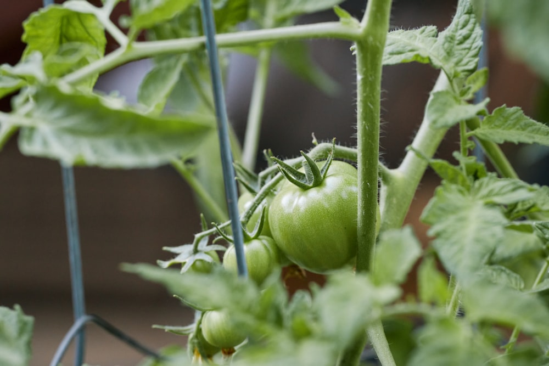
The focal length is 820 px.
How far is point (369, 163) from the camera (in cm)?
42.0
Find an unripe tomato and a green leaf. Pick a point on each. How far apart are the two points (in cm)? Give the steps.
Unripe tomato: pixel (318, 220), depth ≈ 44.3 cm
Green leaf: pixel (104, 132), depth ≈ 34.1 cm
Gap in the image plane ≈ 10.3 cm
Depth gap = 44.3 − 34.1 = 10.2 cm
Total distance = √(gap in the image plane² + depth gap²) = √(10.3² + 10.2²) = 14.5 cm
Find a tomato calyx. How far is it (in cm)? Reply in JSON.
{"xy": [308, 169], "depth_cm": 45.3}
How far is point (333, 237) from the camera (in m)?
0.442
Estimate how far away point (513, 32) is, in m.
0.297
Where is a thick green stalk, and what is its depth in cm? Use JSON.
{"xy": [220, 39], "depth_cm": 42.5}
